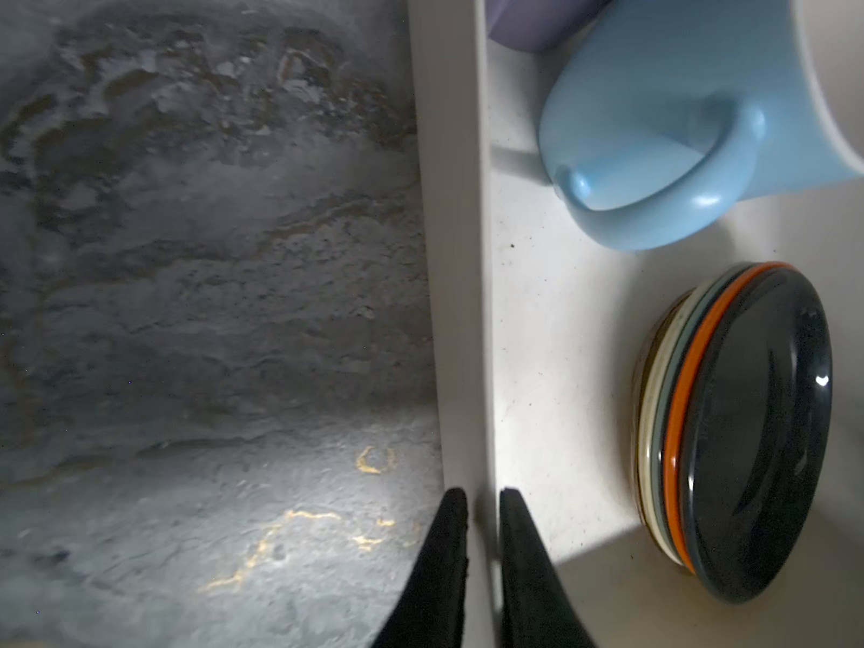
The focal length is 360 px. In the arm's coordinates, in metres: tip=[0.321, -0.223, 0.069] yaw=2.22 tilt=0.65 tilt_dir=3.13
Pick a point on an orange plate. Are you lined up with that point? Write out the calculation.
Orange plate: pixel (699, 345)
Where the gripper would land if it went straight down: (481, 513)
Error right in the image ≈ 0.104 m
Error up in the image ≈ 0.036 m
Image right, in the arm's axes = (cos(yaw), sin(yaw)) = (cos(2.22), sin(2.22)) = (-0.605, 0.797)
Image up, in the arm's axes = (-sin(yaw), cos(yaw)) = (-0.797, -0.605)
Move = error right · image right + error up · image up = 0.104 · (-0.605, 0.797) + 0.036 · (-0.797, -0.605) = (-0.092, 0.061) m
Goal = tip + move = (0.321, -0.223) + (-0.092, 0.061) = (0.229, -0.162) m
Length of the move = √((-0.092)² + 0.061²) = 0.110 m
Lined up (within 0.02 m)? 0.110 ≥ 0.02, so no
